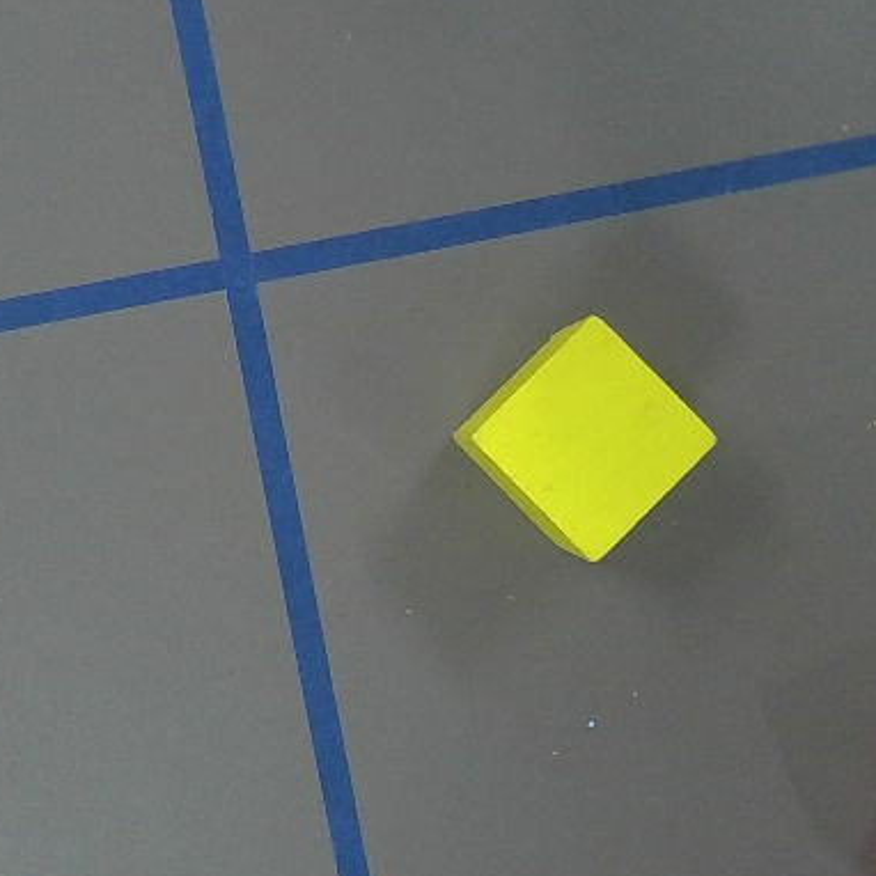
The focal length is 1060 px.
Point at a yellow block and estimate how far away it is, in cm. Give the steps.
Location: (585, 434)
Edge pixels: (519, 371), (653, 505)
Span in pixels = √((653 − 519)² + (505 − 371)²) = 190 px
Real span ≈ 5.2 cm
Depth = focal length × real span / span in pixels = 1060 × 5.2 / 190 = 29.0 cm
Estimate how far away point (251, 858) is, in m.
0.343
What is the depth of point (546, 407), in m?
0.293
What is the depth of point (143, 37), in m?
0.339
